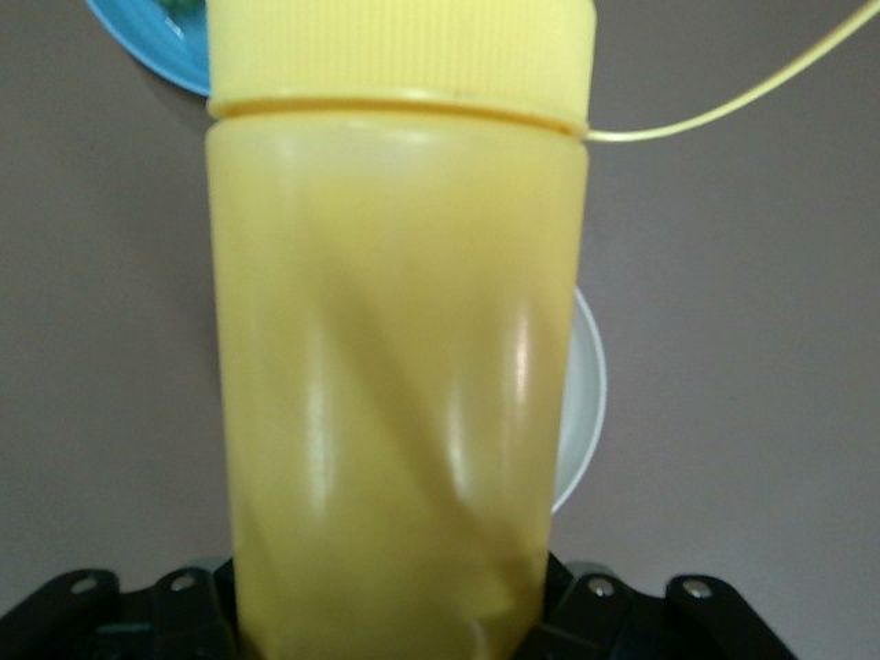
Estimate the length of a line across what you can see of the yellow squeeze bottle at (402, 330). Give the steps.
True size ≈ 5.7 cm
Edges: (219, 330), (568, 330)
Size in the image = 568 - 219 = 349 px
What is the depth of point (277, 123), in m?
0.073
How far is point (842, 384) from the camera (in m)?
0.318
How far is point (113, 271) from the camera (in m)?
0.298
